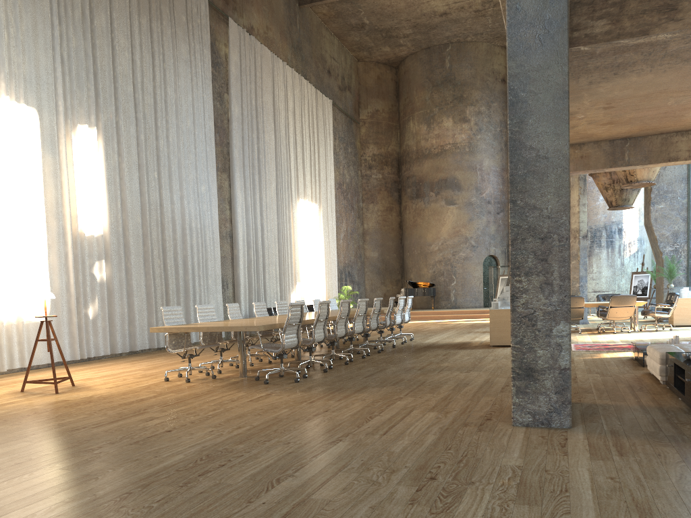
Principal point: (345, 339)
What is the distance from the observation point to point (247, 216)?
663 inches

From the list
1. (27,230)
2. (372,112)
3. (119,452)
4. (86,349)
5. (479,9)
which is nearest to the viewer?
(119,452)

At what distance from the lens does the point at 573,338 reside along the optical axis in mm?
12569

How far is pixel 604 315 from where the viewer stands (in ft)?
44.7

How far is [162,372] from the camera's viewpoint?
9.14m

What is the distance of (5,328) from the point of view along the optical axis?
955 cm

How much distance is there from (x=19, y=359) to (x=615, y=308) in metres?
12.0

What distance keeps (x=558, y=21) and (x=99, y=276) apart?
375 inches

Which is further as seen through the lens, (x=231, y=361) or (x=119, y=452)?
(x=231, y=361)

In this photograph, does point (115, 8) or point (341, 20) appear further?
point (341, 20)

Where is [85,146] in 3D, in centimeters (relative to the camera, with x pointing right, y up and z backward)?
(-487, 360, -1110)

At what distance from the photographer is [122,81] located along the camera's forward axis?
39.6 ft

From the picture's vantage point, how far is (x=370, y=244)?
89.7ft

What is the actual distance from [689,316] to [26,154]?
15062 mm

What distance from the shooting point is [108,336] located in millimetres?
11577

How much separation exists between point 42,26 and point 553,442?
10873 millimetres

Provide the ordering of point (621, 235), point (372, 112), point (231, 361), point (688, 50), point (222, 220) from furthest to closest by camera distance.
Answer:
point (372, 112), point (621, 235), point (222, 220), point (231, 361), point (688, 50)

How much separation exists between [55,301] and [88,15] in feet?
17.9

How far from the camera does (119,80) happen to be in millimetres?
11940

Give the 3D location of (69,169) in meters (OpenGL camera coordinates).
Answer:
(-5.01, 3.08, -10.76)

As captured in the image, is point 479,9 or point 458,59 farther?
point 458,59

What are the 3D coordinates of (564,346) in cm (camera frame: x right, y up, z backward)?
(169, -6, -457)

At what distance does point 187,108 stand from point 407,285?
50.3ft
